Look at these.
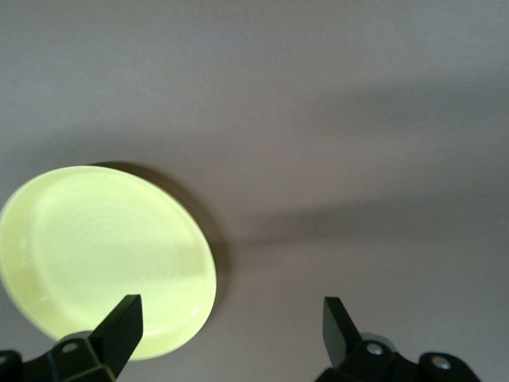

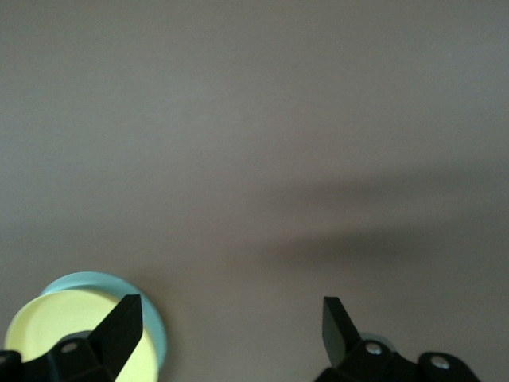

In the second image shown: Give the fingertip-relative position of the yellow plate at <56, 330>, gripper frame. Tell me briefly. Approximately 0.235 metres to the left, 0.135 metres down and 0.200 metres forward.
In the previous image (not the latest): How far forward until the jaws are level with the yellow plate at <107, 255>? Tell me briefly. Approximately 0.102 metres.
